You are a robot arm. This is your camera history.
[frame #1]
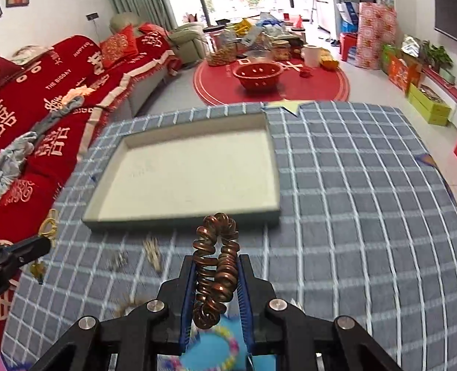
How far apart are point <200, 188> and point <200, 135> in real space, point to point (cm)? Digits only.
13.9
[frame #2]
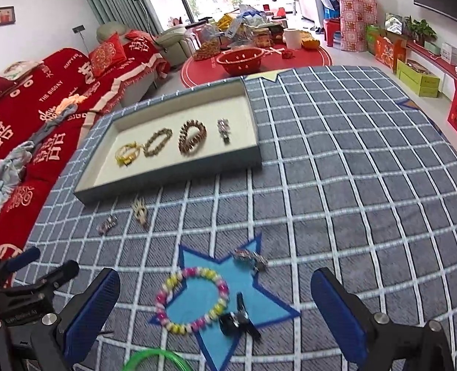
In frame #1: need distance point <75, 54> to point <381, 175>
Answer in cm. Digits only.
234.3
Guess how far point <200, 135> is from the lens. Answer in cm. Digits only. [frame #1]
42.6
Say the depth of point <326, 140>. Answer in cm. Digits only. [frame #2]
28.3
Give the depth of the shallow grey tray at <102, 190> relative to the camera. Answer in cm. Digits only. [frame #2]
29.7
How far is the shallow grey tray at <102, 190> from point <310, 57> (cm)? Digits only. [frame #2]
90.9
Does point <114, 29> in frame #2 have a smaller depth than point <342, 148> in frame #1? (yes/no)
No.
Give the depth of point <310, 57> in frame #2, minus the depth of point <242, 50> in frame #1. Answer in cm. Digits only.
-30.3
